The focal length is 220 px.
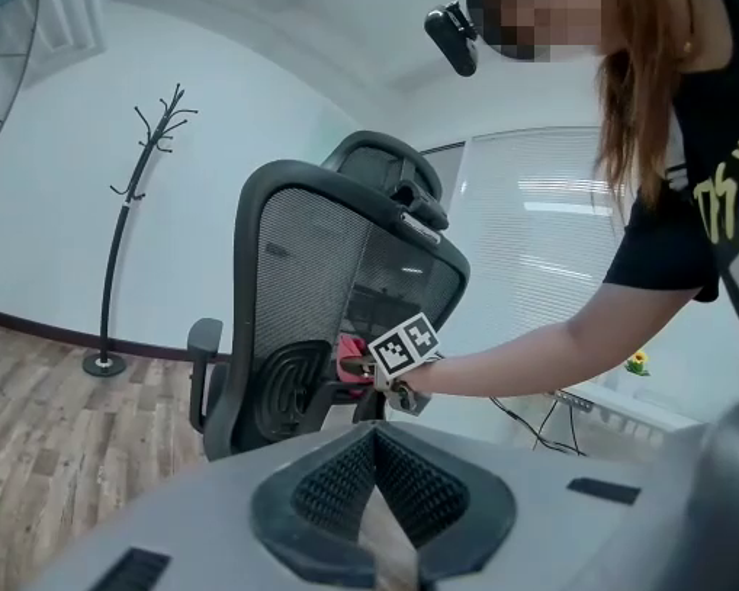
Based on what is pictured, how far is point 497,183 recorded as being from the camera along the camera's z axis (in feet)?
4.346

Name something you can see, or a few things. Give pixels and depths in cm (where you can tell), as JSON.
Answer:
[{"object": "cloth", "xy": [344, 346], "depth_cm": 42.6}, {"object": "coat stand", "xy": [121, 237]}, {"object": "chair", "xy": [302, 282], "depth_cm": 35.4}]

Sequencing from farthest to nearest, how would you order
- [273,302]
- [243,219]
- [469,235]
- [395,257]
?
[469,235] → [395,257] → [273,302] → [243,219]

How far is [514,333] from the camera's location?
3.510 feet

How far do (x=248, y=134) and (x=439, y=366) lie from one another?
1919 mm

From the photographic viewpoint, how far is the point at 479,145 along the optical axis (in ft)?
4.824

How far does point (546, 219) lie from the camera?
105.8 centimetres

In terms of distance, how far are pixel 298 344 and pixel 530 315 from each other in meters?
1.189

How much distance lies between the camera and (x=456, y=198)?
1.531 m

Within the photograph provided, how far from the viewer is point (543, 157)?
1107 mm

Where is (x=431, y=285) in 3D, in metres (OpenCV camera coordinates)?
(0.135, -0.023, 0.465)

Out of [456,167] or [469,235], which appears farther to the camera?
[456,167]

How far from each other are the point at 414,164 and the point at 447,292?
0.300 metres

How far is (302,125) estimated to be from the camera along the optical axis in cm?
155.7

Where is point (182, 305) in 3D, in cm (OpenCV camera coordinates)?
(-131.0, 5.4, 125.8)

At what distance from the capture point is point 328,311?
0.405 m

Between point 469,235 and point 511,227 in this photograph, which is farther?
point 469,235

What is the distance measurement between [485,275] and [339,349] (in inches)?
46.00
